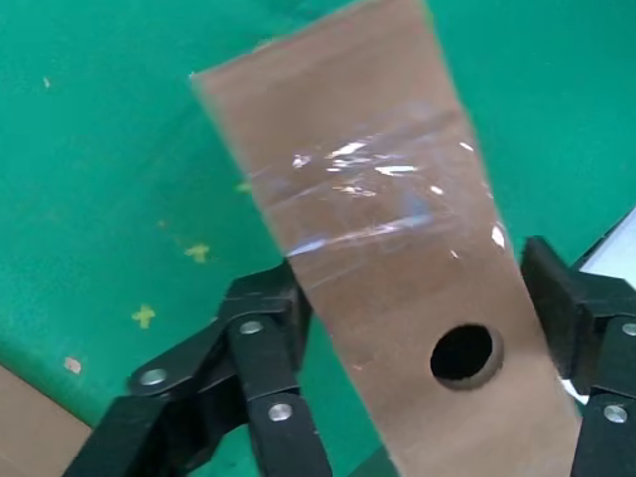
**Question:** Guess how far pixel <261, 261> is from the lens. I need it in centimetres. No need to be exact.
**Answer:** 38 cm

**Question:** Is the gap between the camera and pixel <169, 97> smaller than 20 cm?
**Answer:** no

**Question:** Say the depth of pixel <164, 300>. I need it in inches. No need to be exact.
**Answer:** 15 in

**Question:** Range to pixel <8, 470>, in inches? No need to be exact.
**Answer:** 14 in

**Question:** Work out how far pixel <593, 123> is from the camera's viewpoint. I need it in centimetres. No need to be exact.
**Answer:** 35 cm

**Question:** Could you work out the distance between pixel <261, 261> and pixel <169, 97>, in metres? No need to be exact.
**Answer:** 0.12 m

